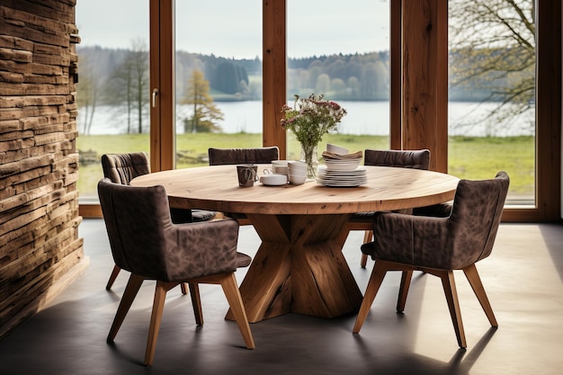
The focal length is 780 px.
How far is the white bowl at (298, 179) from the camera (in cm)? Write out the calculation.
Opposite edges: (289, 178), (306, 178)
Physical span ≈ 9.4 cm
Span in the image = 306 - 289 = 17 px
Distance from the camera = focal length · physical span / span in the image = 780 · 9.4 / 17 = 431.3 cm
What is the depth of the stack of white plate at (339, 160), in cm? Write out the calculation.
Opposite edges: (323, 160), (362, 160)
Physical span ≈ 20.1 cm
Span in the image = 362 - 323 = 39 px
Distance from the camera = focal length · physical span / span in the image = 780 · 20.1 / 39 = 402.0 cm
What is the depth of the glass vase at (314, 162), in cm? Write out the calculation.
Opposite edges: (315, 146), (312, 179)
Physical span ≈ 18.7 cm
Span in the image = √((315 - 312)² + (179 - 146)²) = 33 px
Distance from the camera = focal length · physical span / span in the image = 780 · 18.7 / 33 = 442.0 cm
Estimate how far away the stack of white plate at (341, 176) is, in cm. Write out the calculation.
Opposite edges: (317, 176), (366, 176)
Physical span ≈ 25.1 cm
Span in the image = 366 - 317 = 49 px
Distance from the camera = focal length · physical span / span in the image = 780 · 25.1 / 49 = 399.6 cm
